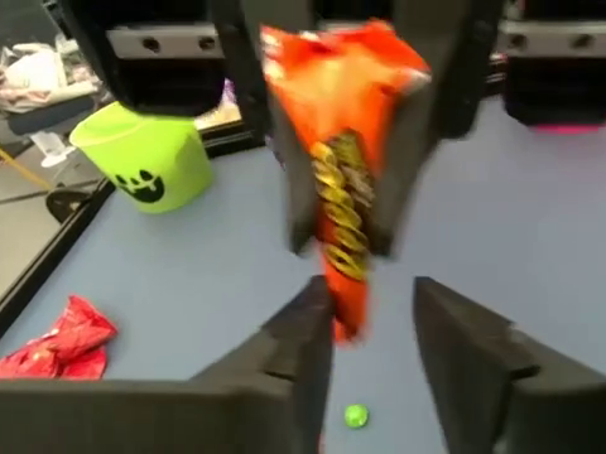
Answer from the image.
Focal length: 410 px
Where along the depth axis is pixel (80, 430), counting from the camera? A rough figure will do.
I'd estimate 4 centimetres.
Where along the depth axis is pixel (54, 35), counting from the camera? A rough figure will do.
I'd estimate 280 centimetres.
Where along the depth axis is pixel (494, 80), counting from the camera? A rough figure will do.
I'd estimate 49 centimetres.
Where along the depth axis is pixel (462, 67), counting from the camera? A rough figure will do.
I'd estimate 12 centimetres.
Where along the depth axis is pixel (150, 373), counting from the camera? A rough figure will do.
I'd estimate 34 centimetres.
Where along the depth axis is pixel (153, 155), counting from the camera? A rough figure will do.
I'd estimate 49 centimetres.
